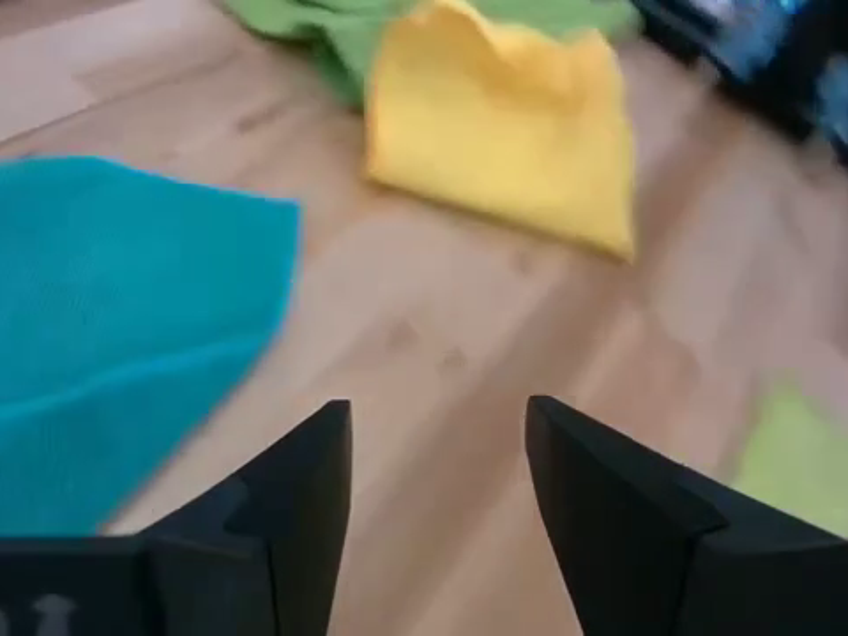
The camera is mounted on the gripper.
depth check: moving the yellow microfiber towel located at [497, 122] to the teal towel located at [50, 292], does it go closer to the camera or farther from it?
Closer
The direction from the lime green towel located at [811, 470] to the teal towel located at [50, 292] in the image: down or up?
Up
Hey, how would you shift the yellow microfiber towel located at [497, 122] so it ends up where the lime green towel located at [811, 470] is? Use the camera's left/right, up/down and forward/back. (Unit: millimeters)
Right 143 mm; down 185 mm; back 48 mm
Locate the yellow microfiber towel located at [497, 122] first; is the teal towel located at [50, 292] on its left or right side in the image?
Left
